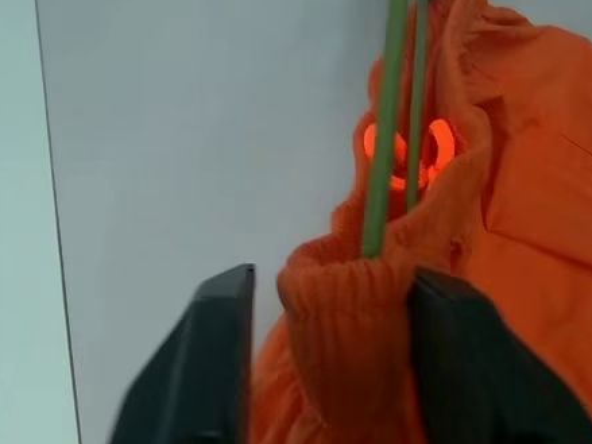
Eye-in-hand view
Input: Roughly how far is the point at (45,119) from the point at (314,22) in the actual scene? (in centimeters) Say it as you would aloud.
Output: twenty-one centimetres
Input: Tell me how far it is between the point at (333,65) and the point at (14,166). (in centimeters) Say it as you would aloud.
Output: twenty-four centimetres
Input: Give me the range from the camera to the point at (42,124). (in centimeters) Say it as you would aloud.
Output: thirty-eight centimetres
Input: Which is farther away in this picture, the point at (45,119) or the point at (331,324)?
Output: the point at (45,119)
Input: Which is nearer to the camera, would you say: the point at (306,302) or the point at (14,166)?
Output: the point at (306,302)
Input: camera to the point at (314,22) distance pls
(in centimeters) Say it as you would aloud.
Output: thirty-four centimetres
